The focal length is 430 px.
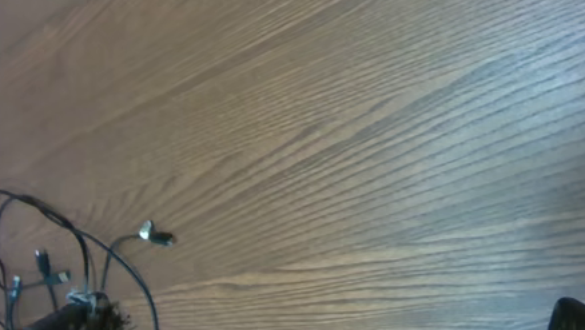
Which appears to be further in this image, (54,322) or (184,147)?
(184,147)

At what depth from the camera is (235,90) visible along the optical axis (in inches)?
17.40

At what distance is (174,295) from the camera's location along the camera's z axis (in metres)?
0.50

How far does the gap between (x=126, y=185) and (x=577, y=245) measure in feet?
1.54

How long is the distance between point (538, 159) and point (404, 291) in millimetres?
151

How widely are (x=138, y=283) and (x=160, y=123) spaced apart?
19.1cm

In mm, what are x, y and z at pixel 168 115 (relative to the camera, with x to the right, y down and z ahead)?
(-134, -55, 494)

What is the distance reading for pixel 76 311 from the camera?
0.289 feet

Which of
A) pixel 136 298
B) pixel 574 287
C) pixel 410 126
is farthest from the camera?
pixel 136 298

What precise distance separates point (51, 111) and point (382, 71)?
18.45 inches

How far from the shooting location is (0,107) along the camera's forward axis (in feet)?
2.22

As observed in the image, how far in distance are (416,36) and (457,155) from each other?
102mm

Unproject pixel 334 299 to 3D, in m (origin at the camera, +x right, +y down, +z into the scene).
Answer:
(0.039, 0.122, 0.391)

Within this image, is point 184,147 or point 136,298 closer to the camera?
point 184,147

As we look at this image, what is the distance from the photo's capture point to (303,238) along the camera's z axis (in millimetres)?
406

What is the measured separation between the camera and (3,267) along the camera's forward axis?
2.256ft

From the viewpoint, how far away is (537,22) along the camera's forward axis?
29.3cm

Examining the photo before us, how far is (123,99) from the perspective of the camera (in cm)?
53.2

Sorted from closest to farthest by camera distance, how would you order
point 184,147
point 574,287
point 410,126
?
point 574,287
point 410,126
point 184,147

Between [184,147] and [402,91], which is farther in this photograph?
[184,147]

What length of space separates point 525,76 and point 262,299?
0.31 metres

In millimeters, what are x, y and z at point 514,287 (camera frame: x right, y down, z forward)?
(166, 92, 308)

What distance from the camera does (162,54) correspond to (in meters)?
0.50
